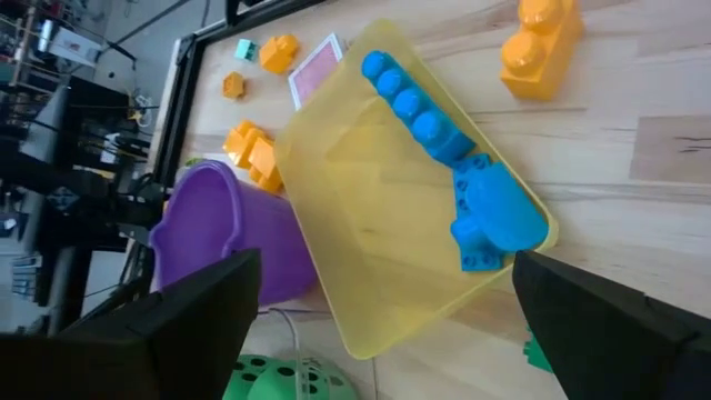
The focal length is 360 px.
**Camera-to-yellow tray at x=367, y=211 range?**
Maybe 38.9 centimeters.

